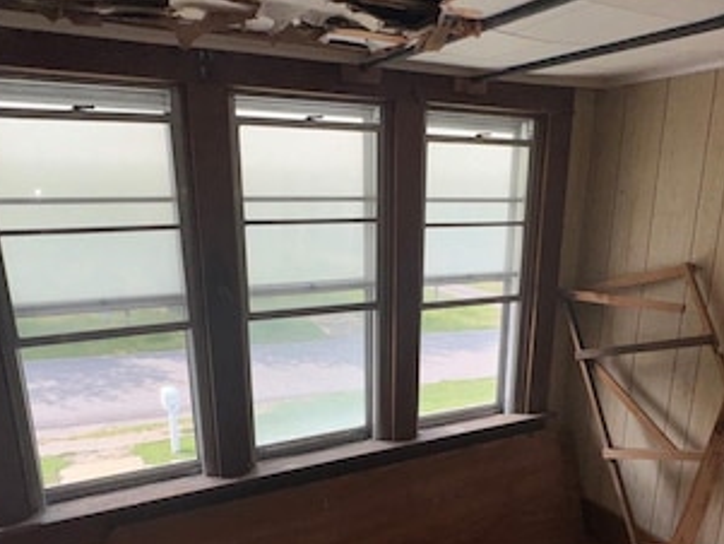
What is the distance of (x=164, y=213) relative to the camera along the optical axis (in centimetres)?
220

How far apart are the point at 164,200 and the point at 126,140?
22 cm

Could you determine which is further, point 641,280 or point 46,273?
point 641,280

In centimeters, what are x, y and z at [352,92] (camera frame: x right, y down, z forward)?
(-3, -63, 240)

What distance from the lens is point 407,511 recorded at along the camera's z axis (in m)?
2.45

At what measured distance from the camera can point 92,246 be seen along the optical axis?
2106 mm

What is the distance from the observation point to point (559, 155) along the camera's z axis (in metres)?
2.84

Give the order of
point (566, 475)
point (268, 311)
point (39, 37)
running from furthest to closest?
point (566, 475) > point (268, 311) > point (39, 37)

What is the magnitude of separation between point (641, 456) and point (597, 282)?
876 mm

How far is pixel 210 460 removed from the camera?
2.26 meters

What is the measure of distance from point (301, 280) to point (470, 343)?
37.8 inches

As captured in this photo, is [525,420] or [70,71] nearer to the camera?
[70,71]

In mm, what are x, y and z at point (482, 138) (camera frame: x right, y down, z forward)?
(549, -554, 2796)

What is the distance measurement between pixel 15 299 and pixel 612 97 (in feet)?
8.45

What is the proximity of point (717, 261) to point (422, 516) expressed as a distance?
161 cm

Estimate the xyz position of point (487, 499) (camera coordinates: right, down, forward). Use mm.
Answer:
(596, 1087, 2627)

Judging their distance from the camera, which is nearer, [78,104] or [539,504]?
[78,104]

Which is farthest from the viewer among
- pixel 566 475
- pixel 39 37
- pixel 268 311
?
pixel 566 475

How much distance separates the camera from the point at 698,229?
2425 millimetres

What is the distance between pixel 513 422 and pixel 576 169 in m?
1.25

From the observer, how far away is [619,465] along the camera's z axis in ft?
8.93

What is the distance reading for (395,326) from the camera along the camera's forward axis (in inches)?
101

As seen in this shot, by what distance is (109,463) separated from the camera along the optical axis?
7.14ft
